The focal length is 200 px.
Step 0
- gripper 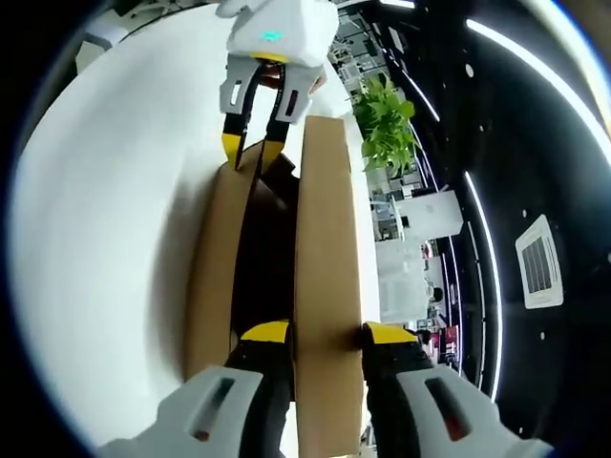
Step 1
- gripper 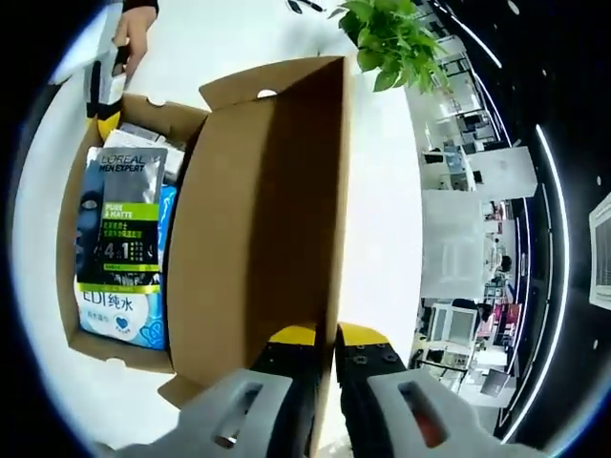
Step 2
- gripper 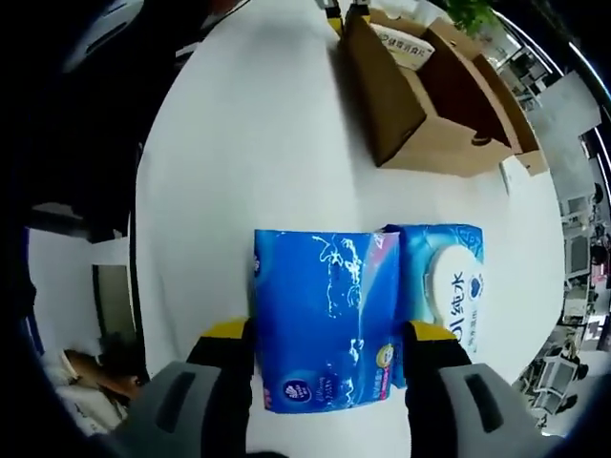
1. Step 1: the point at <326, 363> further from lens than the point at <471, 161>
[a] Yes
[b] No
[b] No
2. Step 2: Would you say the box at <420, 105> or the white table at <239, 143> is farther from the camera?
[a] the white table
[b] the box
[a] the white table
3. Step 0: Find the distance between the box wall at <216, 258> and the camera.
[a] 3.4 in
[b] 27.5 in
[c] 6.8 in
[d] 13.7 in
[c] 6.8 in
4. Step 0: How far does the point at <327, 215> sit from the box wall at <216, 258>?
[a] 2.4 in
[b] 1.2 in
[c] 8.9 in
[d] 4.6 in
[d] 4.6 in
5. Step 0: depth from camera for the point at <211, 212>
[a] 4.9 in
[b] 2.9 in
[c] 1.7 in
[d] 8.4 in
[d] 8.4 in
